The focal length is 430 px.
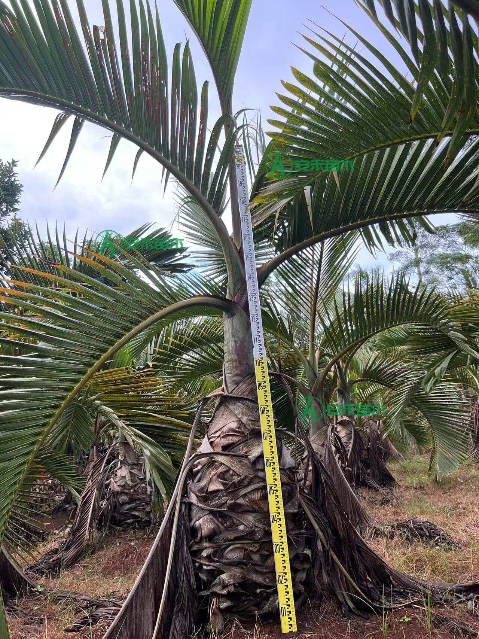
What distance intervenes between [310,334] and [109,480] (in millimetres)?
2710

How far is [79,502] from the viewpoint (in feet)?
11.4

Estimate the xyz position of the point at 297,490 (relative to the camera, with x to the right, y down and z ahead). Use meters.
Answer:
(0.25, 0.73, 1.86)

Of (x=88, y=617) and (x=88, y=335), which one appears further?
(x=88, y=617)

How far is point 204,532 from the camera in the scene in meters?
1.75

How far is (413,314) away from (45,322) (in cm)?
210

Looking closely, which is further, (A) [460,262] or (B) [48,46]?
(A) [460,262]

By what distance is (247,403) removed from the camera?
196 cm

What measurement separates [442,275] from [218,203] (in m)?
12.5

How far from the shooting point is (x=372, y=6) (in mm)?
897

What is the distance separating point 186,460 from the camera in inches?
74.9

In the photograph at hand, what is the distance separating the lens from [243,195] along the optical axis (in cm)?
211

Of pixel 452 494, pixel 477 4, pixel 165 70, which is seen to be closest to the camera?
pixel 477 4

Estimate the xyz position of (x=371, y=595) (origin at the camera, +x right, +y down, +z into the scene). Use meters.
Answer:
(0.58, 1.21, 1.89)

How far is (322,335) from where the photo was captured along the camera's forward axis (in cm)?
363

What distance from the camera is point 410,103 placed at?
149 cm

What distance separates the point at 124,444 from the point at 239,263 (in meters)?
2.91

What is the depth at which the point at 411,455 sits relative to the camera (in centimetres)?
965

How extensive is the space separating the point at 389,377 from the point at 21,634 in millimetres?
3352

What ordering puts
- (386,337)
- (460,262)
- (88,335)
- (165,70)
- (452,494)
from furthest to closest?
1. (460,262)
2. (452,494)
3. (386,337)
4. (165,70)
5. (88,335)

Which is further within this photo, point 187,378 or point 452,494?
point 452,494

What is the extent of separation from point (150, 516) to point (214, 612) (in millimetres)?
2798

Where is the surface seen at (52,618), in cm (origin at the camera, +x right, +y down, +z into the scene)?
(-94, 151, 219)
